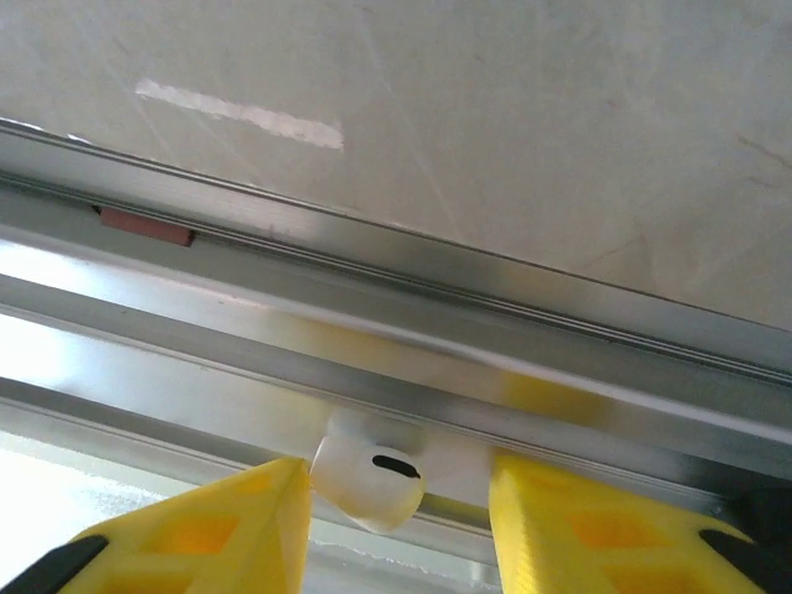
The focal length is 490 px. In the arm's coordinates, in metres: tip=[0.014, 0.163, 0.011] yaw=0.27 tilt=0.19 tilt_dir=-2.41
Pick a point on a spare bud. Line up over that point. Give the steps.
Spare bud: at (369, 485)
Spot straight below the gripper: (399, 473)
Error right in the image ~ -0.005 m
Error up in the image ~ -0.003 m
Image right, in the arm's axes = (cos(yaw), sin(yaw)) = (cos(0.27), sin(0.27)) = (0.964, 0.267)
Image up, in the arm's axes = (-sin(yaw), cos(yaw)) = (-0.267, 0.964)
Move = error right * image right + error up * image up = -0.005 * (0.964, 0.267) + (-0.003) * (-0.267, 0.964) = (-0.004, -0.004) m
Goal = tip + move = (0.014, 0.163) + (-0.004, -0.004) = (0.010, 0.159) m
Distance to move = sqrt((-0.004)**2 + (-0.004)**2) = 0.006 m
Lined up before the move (within 0.02 m)? 0.006 < 0.02, so yes
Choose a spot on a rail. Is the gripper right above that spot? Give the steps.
Rail: at (371, 285)
Spot straight below the gripper: (399, 473)
Error right in the image ~ -0.005 m
Error up in the image ~ 0.038 m
Image right, in the arm's axes = (cos(yaw), sin(yaw)) = (cos(0.27), sin(0.27)) = (0.964, 0.267)
Image up, in the arm's axes = (-sin(yaw), cos(yaw)) = (-0.267, 0.964)
Move = error right * image right + error up * image up = -0.005 * (0.964, 0.267) + 0.038 * (-0.267, 0.964) = (-0.015, 0.035) m
Goal = tip + move = (0.014, 0.163) + (-0.015, 0.035) = (-0.001, 0.198) m
Distance to move = sqrt((-0.015)**2 + 0.035**2) = 0.038 m
Lined up (within 0.02 m)? 0.038 >= 0.02, so no
